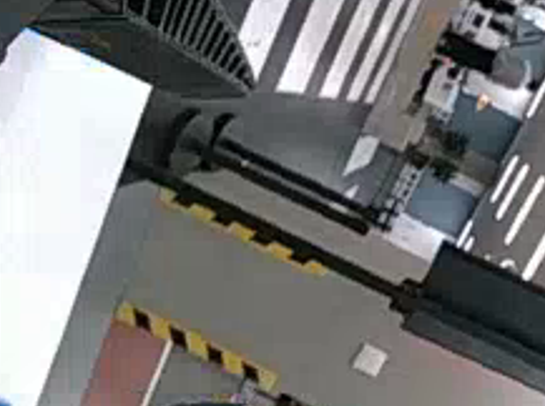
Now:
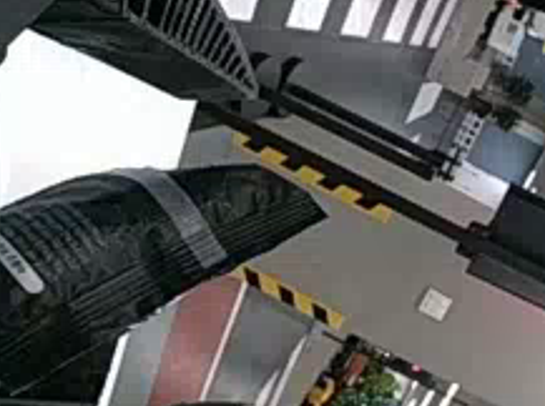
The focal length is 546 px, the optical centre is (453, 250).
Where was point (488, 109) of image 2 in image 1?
[425, 161]
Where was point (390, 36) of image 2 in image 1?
[327, 92]
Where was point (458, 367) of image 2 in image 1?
out of view
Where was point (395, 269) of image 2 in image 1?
[329, 325]
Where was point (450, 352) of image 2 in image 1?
out of view
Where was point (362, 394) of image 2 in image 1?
out of view
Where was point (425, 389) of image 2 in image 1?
out of view
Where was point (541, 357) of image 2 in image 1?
out of view
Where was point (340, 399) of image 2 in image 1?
out of view
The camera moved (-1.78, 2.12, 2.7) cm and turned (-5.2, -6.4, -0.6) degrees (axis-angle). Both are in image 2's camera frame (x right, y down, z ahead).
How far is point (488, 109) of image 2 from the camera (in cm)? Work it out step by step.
Match in image 1: (425, 161)
Lens distortion: small
Without the rotation = (425, 161) rotated by (5.2, 6.4, 0.6) degrees = (487, 109)
Disparity in x = 487 - 488 = -1 px, too small to triangulate
Depth by eye: about 1112.7 cm
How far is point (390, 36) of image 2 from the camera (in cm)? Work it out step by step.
Match in image 1: (327, 92)
Lens distortion: small
Without the rotation = (327, 92) rotated by (5.2, 6.4, 0.6) degrees = (389, 39)
Disparity in y = 39 - 36 = 3 px, too small to triangulate
Depth by eye: about 387.5 cm
